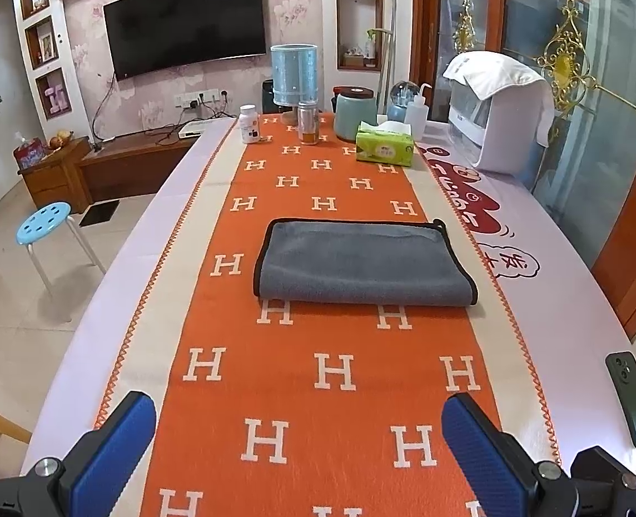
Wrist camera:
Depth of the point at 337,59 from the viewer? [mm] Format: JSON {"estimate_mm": 1982}
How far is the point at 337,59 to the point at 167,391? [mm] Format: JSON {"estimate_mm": 2226}
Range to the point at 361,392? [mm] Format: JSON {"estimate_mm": 345}
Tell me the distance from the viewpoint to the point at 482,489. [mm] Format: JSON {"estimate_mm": 72}
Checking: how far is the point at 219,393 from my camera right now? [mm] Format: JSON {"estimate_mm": 339}
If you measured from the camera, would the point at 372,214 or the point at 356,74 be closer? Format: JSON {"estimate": "point at 372,214"}
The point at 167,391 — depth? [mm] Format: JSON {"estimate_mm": 335}
